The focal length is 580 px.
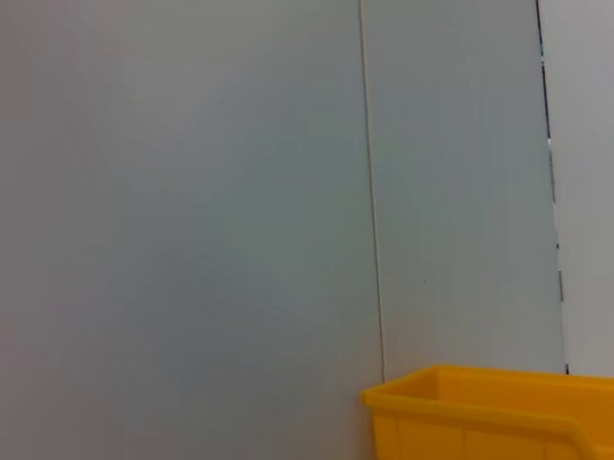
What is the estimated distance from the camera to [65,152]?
36.5 centimetres

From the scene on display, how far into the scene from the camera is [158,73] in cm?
41.5

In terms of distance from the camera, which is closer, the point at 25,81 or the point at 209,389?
the point at 25,81

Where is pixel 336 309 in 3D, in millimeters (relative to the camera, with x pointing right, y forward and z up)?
(32, 525, -70)

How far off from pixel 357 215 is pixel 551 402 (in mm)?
251

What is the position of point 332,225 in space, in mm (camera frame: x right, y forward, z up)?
(29, 531, 5)

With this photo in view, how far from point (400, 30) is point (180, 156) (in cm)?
32.2

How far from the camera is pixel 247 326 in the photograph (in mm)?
454

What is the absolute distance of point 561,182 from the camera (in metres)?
0.845

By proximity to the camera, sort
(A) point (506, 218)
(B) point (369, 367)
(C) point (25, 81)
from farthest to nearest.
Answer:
(A) point (506, 218)
(B) point (369, 367)
(C) point (25, 81)

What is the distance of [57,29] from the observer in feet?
1.201

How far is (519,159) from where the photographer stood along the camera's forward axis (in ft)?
2.600

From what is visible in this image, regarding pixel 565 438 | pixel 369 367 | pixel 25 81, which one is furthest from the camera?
pixel 369 367

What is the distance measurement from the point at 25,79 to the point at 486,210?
54.6 centimetres

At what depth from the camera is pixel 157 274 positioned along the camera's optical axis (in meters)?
0.404

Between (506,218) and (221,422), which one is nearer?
(221,422)

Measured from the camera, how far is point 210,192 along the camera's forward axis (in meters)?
0.439

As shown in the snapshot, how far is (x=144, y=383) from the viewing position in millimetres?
391

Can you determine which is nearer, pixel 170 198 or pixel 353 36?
pixel 170 198

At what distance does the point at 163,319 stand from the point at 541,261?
595 mm

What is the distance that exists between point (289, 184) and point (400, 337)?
0.672 feet

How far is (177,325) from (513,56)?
62.3cm

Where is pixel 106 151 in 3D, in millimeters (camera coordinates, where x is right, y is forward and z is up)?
(-126, 385, 52)
